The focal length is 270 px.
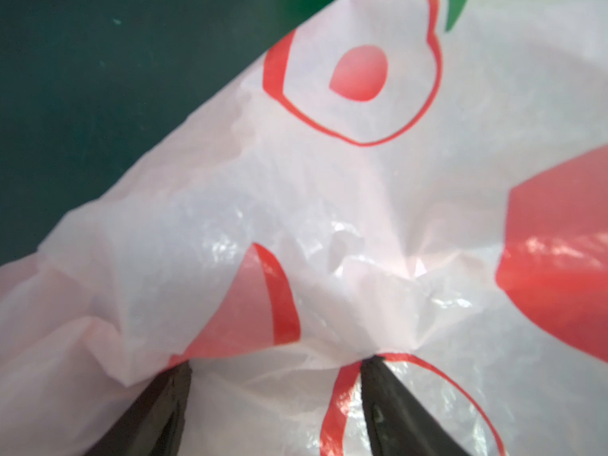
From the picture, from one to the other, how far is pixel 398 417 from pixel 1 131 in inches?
4.96

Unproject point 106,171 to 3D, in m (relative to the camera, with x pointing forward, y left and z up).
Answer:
(0.075, 0.060, 0.016)

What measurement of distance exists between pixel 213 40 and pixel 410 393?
12.4cm

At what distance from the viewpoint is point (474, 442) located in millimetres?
126

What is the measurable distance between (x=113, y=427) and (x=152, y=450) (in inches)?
0.77

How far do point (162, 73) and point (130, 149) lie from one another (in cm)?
2.7

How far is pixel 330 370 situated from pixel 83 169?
106mm

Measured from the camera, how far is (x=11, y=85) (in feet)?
0.204

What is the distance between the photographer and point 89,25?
0.071 meters

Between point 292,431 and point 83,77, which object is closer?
point 83,77

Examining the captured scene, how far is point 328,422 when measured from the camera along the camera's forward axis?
4.13 inches

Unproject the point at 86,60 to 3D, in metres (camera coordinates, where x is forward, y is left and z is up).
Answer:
(0.071, 0.064, 0.046)

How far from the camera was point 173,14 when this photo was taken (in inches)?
3.32

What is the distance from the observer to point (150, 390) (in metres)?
0.073

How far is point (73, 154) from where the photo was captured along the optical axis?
0.070 m

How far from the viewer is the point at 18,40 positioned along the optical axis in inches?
2.47

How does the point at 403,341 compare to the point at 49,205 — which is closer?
the point at 49,205

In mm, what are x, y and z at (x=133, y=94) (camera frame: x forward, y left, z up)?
(78, 54, 39)

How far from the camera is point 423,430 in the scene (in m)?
0.068

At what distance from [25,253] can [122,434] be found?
51mm

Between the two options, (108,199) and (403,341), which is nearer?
(108,199)
